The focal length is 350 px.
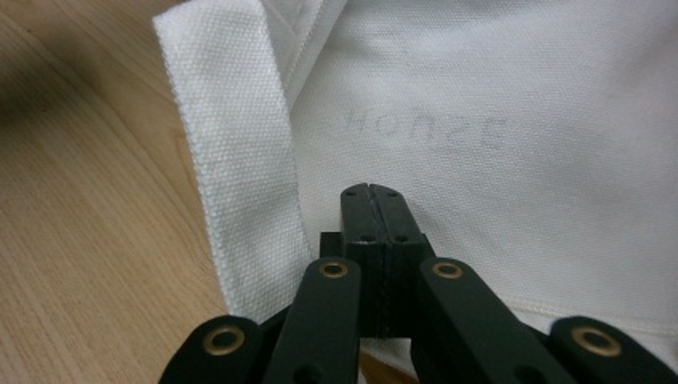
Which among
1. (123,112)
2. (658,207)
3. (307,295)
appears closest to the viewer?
(307,295)

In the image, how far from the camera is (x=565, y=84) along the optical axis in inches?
4.01

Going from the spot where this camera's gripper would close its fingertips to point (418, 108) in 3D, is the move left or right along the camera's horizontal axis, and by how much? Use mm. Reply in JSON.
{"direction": "right", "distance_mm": 19}

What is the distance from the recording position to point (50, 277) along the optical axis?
10.7 centimetres

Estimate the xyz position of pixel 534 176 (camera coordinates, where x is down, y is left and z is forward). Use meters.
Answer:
(-0.005, -0.060, 0.105)

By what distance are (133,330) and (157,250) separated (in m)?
0.03

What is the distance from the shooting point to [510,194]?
0.11 m

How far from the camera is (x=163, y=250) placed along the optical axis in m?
0.11

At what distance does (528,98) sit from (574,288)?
0.06 meters

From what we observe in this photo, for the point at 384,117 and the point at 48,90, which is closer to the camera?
the point at 384,117

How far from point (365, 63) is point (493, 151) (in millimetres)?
55

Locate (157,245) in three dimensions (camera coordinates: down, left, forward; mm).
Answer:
(18, 59, 113)

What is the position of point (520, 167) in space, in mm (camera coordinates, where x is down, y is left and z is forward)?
(-8, -56, 106)

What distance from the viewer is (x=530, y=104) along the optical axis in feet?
0.34

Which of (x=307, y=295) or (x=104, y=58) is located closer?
(x=307, y=295)

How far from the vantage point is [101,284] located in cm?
10.6

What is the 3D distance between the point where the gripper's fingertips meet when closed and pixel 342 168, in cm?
2.1

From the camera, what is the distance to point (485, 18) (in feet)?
0.36

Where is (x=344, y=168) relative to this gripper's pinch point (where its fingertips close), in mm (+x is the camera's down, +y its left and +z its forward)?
(-15, 7, 13)

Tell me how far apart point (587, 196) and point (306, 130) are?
9.3 centimetres

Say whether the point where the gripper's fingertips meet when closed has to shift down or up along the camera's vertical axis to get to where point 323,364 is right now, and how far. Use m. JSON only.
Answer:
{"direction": "down", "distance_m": 0.018}

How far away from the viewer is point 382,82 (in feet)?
0.41

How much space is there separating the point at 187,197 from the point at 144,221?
0.02m

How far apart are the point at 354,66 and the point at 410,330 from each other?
0.09 metres

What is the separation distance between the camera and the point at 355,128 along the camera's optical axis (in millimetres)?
127

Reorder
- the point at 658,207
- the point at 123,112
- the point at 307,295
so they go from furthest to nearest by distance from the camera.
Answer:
the point at 123,112 → the point at 658,207 → the point at 307,295

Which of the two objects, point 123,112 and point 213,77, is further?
point 123,112
